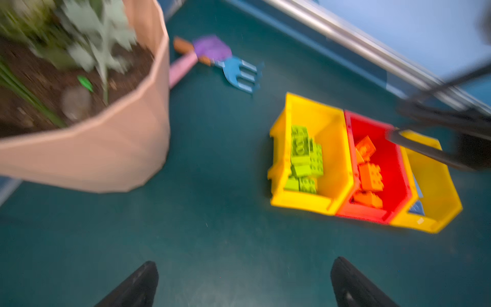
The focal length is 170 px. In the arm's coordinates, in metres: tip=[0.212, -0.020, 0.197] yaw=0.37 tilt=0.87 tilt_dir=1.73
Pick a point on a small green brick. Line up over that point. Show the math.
Small green brick: pixel (292, 186)
Where the gripper would land: (212, 248)
Offset right in the image ~ 0.127 m
Offset up in the image ~ 0.089 m
Image right, in the arm's axes = (cos(yaw), sin(yaw)) = (cos(0.37), sin(0.37)) = (0.932, 0.362)
Image up, in the arm's axes = (-sin(yaw), cos(yaw)) = (-0.362, 0.932)
Move = offset right * image right + offset up * image up = 0.127 * (0.932, 0.362) + 0.089 * (-0.362, 0.932) = (0.086, 0.129) m
Target = tip + move = (0.212, -0.020) + (0.086, 0.129) = (0.298, 0.109) m
Distance to move = sqrt(0.086**2 + 0.129**2) = 0.155 m
Lined up to begin with (within 0.02 m)? 0.155 >= 0.02, so no
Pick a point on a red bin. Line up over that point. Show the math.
Red bin: pixel (362, 126)
Where the gripper would land: (212, 248)
Offset right in the image ~ 0.276 m
Offset up in the image ~ 0.203 m
Image right, in the arm's axes = (cos(yaw), sin(yaw)) = (cos(0.37), sin(0.37)) = (0.932, 0.362)
Image up, in the arm's axes = (-sin(yaw), cos(yaw)) = (-0.362, 0.932)
Move = offset right * image right + offset up * image up = 0.276 * (0.932, 0.362) + 0.203 * (-0.362, 0.932) = (0.184, 0.289) m
Target = tip + move = (0.212, -0.020) + (0.184, 0.289) = (0.396, 0.269) m
Distance to move = sqrt(0.184**2 + 0.289**2) = 0.343 m
Lined up to begin with (within 0.02 m)? 0.343 >= 0.02, so no
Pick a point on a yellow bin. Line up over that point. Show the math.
Yellow bin: pixel (323, 118)
Where the gripper would land: (212, 248)
Offset right in the image ~ 0.196 m
Offset up in the image ~ 0.213 m
Image right, in the arm's axes = (cos(yaw), sin(yaw)) = (cos(0.37), sin(0.37)) = (0.932, 0.362)
Image up, in the arm's axes = (-sin(yaw), cos(yaw)) = (-0.362, 0.932)
Move = offset right * image right + offset up * image up = 0.196 * (0.932, 0.362) + 0.213 * (-0.362, 0.932) = (0.106, 0.269) m
Target = tip + move = (0.212, -0.020) + (0.106, 0.269) = (0.318, 0.249) m
Distance to move = sqrt(0.106**2 + 0.269**2) = 0.289 m
Lined up to begin with (within 0.02 m)? 0.289 >= 0.02, so no
